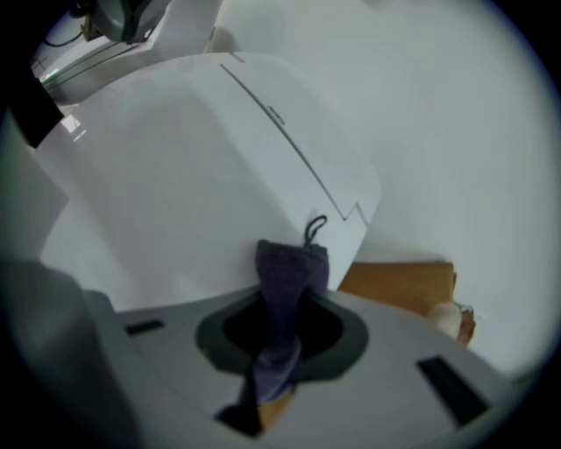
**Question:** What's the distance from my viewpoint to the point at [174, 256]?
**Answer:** Looks like 0.079 metres.

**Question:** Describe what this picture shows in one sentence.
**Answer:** A gripper holds a dark bluish-purple cloth with a small hanging loop over a glossy white surface, with a brown object off to the right.

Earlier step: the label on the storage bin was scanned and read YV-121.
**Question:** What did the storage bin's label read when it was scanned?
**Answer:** The storage bin's label read YV-121.

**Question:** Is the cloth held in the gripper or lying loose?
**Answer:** Held in the gripper

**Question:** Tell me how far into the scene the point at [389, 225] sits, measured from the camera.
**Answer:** It's 0.392 metres away.

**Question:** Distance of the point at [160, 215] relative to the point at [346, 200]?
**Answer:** Straight line: 0.213 metres.

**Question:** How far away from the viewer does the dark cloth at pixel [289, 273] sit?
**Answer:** Somewhere near 0.095 metres.

